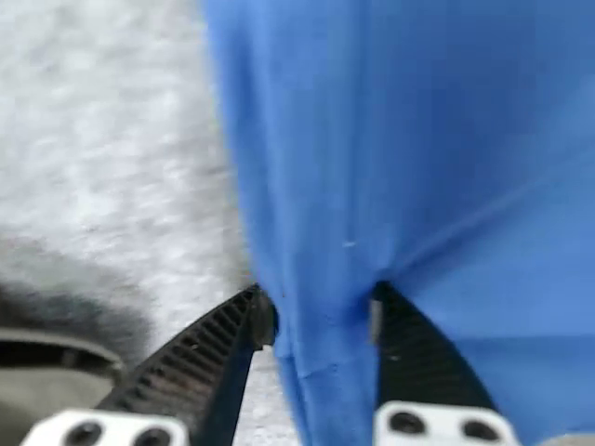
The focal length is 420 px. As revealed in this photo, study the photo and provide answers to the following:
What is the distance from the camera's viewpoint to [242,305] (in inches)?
4.47

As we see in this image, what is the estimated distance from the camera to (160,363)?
0.091 meters

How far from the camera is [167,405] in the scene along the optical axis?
0.262 feet

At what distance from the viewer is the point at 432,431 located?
7.1cm

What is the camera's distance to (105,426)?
0.072m

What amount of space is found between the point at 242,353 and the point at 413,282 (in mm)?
53

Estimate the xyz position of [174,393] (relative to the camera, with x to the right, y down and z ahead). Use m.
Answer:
(-0.022, 0.034, 0.083)

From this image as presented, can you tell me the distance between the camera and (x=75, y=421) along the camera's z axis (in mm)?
73

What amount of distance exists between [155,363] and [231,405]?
2.1 centimetres

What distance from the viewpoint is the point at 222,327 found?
102 millimetres

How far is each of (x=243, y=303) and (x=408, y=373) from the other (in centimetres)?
4.7

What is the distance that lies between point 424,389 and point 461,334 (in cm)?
5.5

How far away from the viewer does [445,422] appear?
7.3 cm

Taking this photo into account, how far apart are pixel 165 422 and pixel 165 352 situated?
2.1 centimetres

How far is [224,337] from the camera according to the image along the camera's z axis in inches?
3.87

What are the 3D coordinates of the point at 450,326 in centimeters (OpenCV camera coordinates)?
(4.9, 3.3, 12.9)

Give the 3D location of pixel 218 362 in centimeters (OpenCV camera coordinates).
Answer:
(-1.5, 3.1, 9.2)
